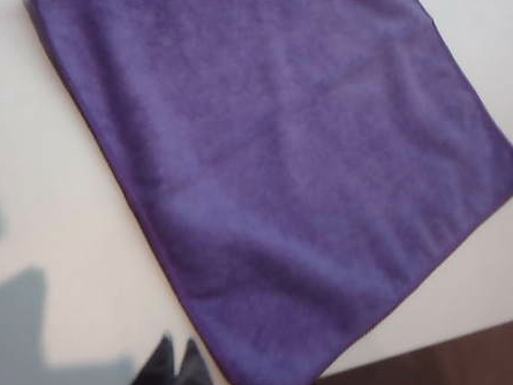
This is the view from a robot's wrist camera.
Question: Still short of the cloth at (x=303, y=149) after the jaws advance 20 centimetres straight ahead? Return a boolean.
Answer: True

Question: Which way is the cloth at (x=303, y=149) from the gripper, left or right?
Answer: My answer: right.

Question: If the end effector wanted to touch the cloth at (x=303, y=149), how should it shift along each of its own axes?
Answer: The gripper should go 6.0 centimetres to the right, 9.7 centimetres down and 25.5 centimetres forward.

